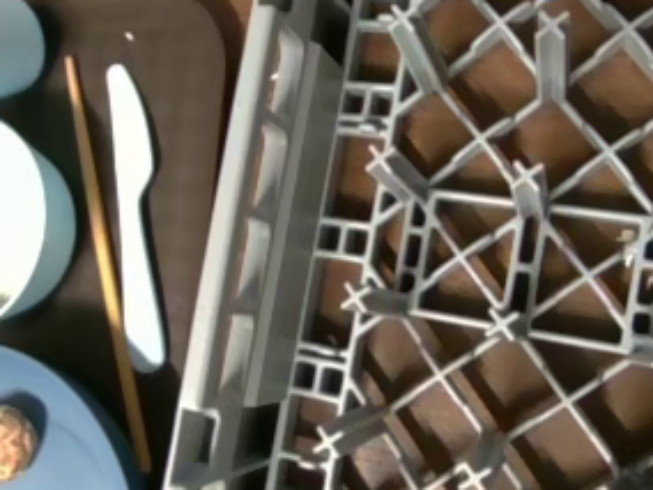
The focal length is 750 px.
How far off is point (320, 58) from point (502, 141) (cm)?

9.2 cm.

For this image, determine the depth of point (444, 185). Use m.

0.353 m.

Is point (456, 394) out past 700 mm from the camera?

No.

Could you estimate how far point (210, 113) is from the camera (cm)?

39.7 cm.

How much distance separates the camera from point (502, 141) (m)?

0.351 m.

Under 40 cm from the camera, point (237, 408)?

Yes.

